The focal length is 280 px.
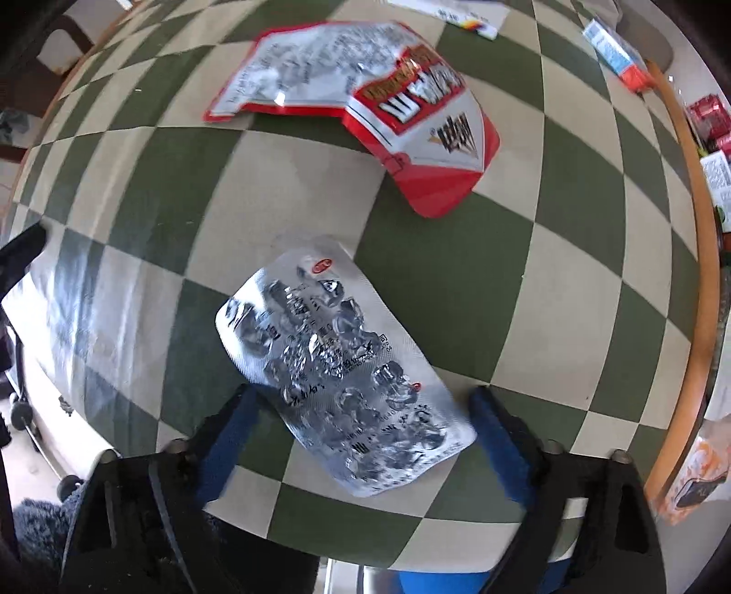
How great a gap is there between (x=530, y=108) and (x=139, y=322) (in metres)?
0.237

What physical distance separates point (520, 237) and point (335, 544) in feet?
0.587

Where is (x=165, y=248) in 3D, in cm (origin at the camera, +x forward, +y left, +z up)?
(11.0, 9.6, 3.0)

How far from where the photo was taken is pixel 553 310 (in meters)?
0.109

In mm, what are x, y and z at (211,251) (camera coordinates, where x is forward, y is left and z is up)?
(111, 68, 27)

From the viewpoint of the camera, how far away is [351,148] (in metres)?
0.107

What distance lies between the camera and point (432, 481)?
110 millimetres

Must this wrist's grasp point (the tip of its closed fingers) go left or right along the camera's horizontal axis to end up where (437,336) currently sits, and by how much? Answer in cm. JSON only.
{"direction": "right", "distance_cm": 2.8}

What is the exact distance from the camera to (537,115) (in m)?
0.103

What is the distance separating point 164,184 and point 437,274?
0.473 ft

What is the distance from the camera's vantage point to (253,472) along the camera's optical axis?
0.366 ft

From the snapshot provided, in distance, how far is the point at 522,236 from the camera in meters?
0.107

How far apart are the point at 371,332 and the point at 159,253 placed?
0.111m

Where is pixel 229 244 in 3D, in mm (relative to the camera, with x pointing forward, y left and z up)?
(111, 59, 29)

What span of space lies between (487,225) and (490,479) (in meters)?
0.119

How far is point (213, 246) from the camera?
0.111 m

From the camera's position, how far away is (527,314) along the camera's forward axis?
11.0 centimetres

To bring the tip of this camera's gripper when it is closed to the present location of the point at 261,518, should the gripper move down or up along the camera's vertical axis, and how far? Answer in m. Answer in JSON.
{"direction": "down", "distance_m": 0.072}

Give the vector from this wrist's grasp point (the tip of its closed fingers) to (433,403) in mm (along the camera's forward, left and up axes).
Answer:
(-35, -24, 4)

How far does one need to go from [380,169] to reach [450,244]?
43mm

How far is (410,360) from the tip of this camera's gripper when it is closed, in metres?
0.042

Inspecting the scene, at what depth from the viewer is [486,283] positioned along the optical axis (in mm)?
108
